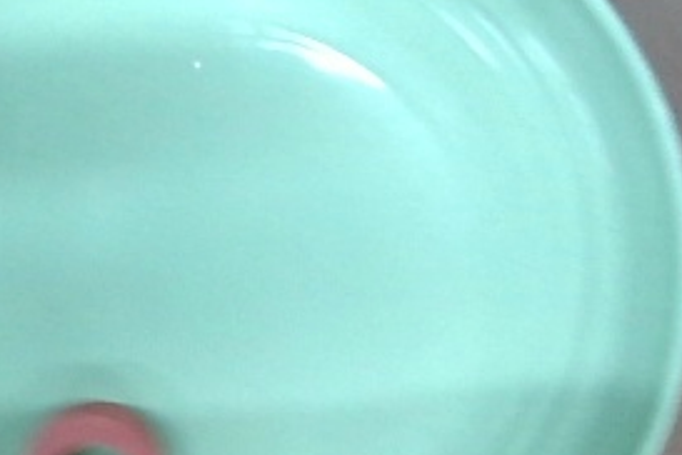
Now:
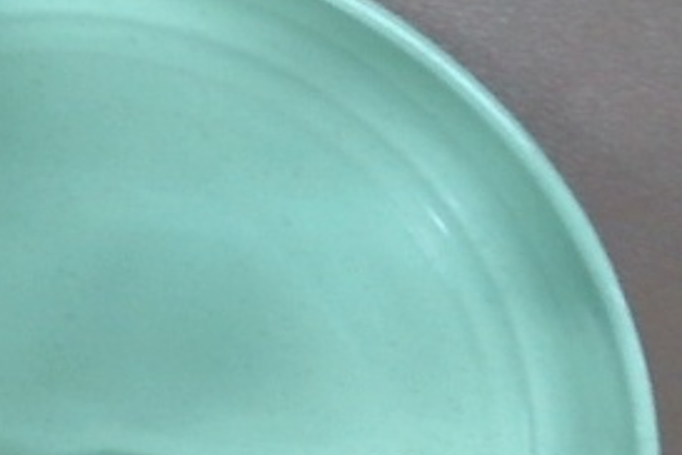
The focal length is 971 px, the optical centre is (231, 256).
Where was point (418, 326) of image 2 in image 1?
[479, 112]
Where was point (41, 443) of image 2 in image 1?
[193, 255]
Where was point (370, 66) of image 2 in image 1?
out of view
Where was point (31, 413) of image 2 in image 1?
[182, 232]
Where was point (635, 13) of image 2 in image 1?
out of view
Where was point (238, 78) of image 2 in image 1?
out of view
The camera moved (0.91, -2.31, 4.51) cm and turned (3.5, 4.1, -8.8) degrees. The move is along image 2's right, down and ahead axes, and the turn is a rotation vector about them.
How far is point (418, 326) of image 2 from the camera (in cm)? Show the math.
In image 1: (479, 112)
Lens distortion: small
Corrected for the turn = (479, 112) rotated by (-3.5, -4.1, 8.8) degrees = (419, 207)
Shift in y = 207 - 326 = -119 px
Pixels from centre = 207 - 256 = -49 px
Depth = (focal length * move down - pixels from centre * move ahead) / shift = (971 * (-2.31) - (-49) * 4.51) / (-119) = (-2243.01 - (-220.99)) / (-119) = -2022.02 / (-119) = 17.0 cm
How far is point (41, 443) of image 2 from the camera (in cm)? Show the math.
In image 1: (193, 255)
Lens distortion: small
Corrected for the turn = (193, 255) rotated by (-3.5, -4.1, 8.8) degrees = (119, 303)
Shift in y = 303 - 443 = -140 px
Pixels from centre = 303 - 256 = 47 px
Depth = (focal length * move down - pixels from centre * move ahead) / shift = (971 * (-2.31) - 47 * 4.51) / (-140) = (-2243.01 - 211.97) / (-140) = -2454.98 / (-140) = 17.5 cm
